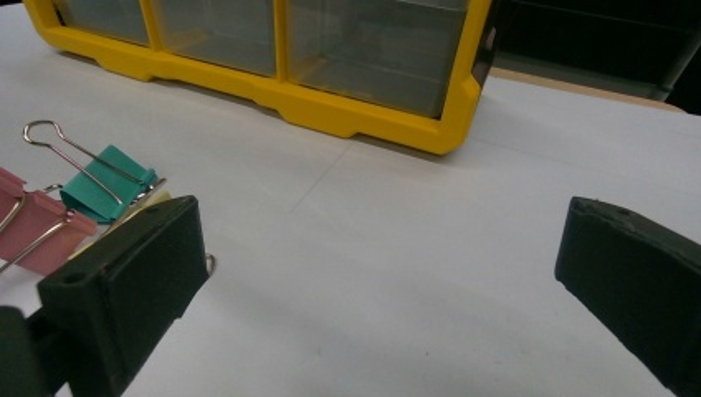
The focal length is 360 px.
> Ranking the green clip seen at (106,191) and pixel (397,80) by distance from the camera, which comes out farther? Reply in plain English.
Of the green clip seen at (106,191) and pixel (397,80), the one farther from the camera is pixel (397,80).
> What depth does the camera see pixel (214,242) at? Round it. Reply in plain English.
The distance from the camera to pixel (214,242) is 0.17 m.
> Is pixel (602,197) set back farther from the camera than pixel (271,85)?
No.
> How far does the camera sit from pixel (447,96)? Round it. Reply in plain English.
The photo places pixel (447,96) at a depth of 0.21 m.
